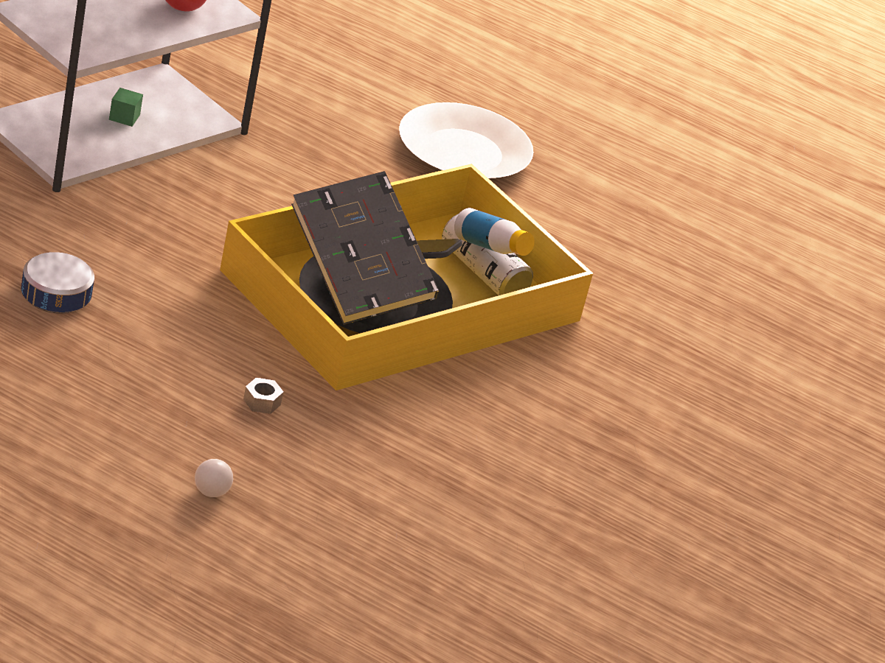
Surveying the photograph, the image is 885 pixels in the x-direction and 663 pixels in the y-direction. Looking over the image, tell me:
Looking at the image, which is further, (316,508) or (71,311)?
(71,311)

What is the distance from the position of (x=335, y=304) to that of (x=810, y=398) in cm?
61.6

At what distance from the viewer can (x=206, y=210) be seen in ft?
11.445

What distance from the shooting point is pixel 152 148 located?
3559 millimetres

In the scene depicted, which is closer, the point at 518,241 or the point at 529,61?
the point at 518,241

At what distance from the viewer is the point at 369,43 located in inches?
153.96

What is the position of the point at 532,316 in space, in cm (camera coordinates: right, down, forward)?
(11.2, -1.9, 338.5)

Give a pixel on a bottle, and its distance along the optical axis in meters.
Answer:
(493, 233), 3.383 meters

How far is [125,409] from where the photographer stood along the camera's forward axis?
10.264 feet

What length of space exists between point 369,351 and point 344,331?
0.107m

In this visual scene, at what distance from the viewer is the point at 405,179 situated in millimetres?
3499

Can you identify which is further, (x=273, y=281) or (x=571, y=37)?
(x=571, y=37)

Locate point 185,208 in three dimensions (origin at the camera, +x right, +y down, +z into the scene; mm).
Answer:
(-329, -157, 3482)

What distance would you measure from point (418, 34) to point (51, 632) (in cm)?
141.9

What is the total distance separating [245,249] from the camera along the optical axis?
3.329 m

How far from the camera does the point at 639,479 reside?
321.1 cm

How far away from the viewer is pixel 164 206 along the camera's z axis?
3.476 m

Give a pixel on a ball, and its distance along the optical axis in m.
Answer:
(214,477), 3.006 m

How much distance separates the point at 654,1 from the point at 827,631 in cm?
141.4
